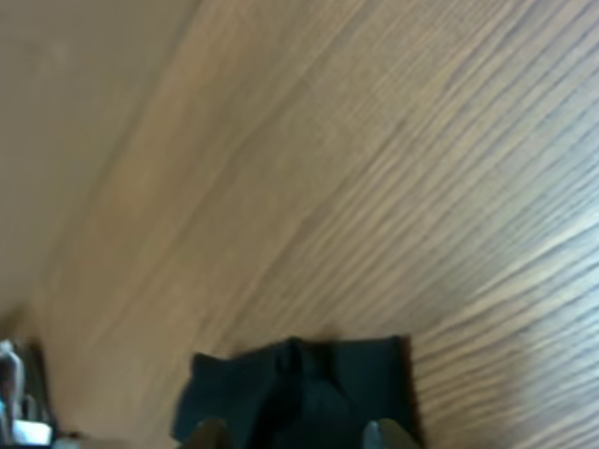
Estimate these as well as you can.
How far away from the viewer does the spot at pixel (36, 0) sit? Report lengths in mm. The spot at pixel (36, 0) sits about 455 millimeters away.
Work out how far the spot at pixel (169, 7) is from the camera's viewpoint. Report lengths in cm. Roughly 52.2 centimeters from the viewpoint.
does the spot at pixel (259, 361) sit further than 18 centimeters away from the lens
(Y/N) Y.
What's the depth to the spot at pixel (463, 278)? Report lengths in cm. Around 32.9 centimeters.
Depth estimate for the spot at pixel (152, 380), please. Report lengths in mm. 580 millimeters, roughly.
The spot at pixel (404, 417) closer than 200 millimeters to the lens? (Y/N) N.
